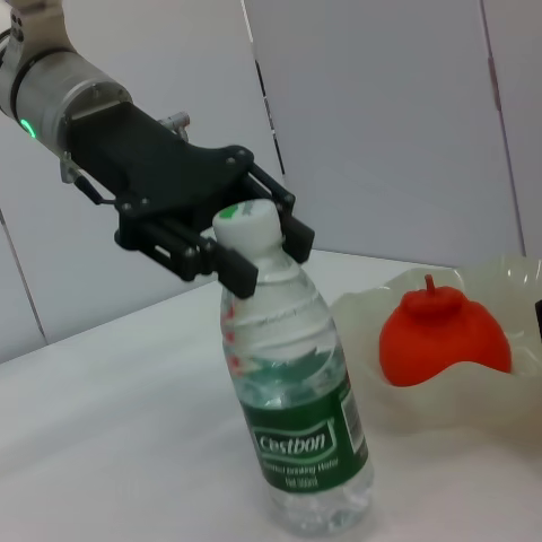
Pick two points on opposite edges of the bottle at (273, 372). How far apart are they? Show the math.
True span ≈ 6.0 cm
Endpoints: (234, 384), (342, 352)
Apparent span = √((342 − 234)² + (384 − 352)²) = 113 px
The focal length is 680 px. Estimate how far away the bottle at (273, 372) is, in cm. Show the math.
Distance = focal length × true span / apparent span = 680 × 6.0 / 113 = 36.1 cm
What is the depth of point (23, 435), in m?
0.646
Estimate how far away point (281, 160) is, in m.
1.028
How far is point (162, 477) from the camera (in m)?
0.501
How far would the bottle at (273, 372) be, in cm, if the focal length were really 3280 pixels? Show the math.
Distance = focal length × true span / apparent span = 3280 × 6.0 / 113 = 174.2 cm
